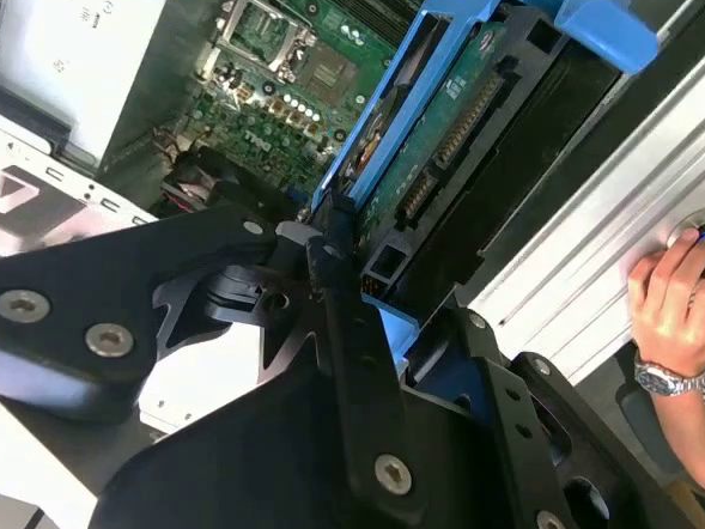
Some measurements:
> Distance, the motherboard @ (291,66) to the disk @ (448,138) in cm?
~33.2 cm
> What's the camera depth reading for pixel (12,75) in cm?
It's roughly 28.1 cm from the lens.
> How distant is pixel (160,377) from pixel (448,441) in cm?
My estimate is 60.1 cm.
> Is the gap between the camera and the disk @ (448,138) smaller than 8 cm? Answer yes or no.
no
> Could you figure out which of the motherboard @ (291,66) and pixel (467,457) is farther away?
The motherboard @ (291,66) is more distant.
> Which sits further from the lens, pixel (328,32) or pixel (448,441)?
The farther one is pixel (328,32).
